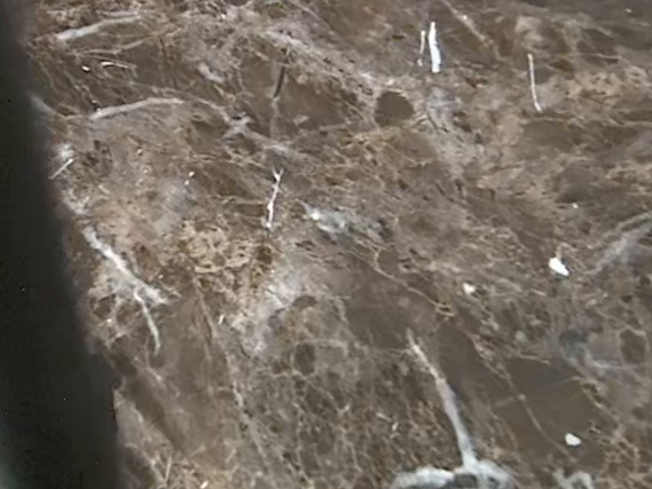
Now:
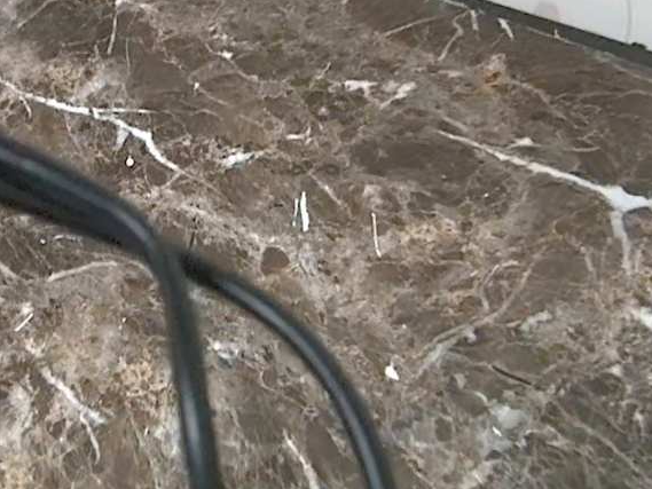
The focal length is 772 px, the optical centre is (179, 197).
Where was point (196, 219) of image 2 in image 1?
[287, 50]
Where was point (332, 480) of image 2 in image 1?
[476, 402]
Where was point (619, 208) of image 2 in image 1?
out of view
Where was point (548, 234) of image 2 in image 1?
out of view
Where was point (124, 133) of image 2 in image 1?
out of view
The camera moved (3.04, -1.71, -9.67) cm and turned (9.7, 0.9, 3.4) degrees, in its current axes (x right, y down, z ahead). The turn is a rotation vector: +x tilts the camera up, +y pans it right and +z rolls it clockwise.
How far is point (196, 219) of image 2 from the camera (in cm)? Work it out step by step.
Same point in image 1: (287, 50)
Lens distortion: small, but non-square pixels can throw off triangulation
Depth by eye ≈ 44.4 cm
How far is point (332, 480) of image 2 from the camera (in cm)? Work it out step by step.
Same point in image 1: (476, 402)
Lens distortion: small, but non-square pixels can throw off triangulation
Depth by eye ≈ 33.5 cm
